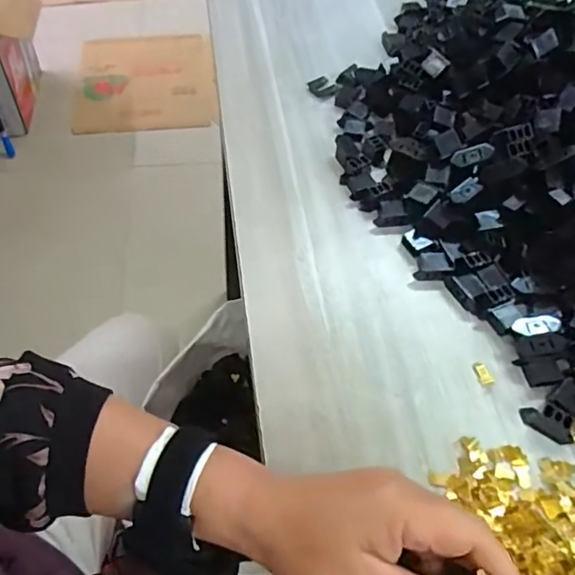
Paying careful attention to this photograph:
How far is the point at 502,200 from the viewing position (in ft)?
1.43

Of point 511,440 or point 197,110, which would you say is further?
point 197,110

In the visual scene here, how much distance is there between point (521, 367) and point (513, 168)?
147 mm

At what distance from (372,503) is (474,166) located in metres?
0.28

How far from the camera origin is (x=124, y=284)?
4.707ft

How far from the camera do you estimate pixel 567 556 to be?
335 millimetres

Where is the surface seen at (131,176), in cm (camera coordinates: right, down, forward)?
(-43.3, -30.6, 147.4)

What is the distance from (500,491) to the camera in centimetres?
35.5

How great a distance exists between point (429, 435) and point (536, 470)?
0.208ft

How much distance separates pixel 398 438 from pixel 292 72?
38.0 centimetres

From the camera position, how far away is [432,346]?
1.344 ft

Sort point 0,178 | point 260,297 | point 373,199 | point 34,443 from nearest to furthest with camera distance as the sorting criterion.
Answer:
point 34,443, point 260,297, point 373,199, point 0,178

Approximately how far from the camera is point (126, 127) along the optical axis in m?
1.60

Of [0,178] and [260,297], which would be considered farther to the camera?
[0,178]

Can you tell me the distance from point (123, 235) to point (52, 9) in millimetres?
1077

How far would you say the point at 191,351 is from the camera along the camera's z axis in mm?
565

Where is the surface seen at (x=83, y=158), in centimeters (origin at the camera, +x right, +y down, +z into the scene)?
(-58.6, -37.3, 151.9)

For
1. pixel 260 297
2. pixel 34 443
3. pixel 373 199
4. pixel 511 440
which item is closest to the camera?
pixel 34 443

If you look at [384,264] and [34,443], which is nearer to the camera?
[34,443]

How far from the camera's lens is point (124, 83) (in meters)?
1.66

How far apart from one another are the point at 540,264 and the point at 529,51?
0.17 meters

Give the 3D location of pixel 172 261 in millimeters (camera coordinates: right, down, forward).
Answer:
(-308, -70, 1443)

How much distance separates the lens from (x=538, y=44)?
0.45 m
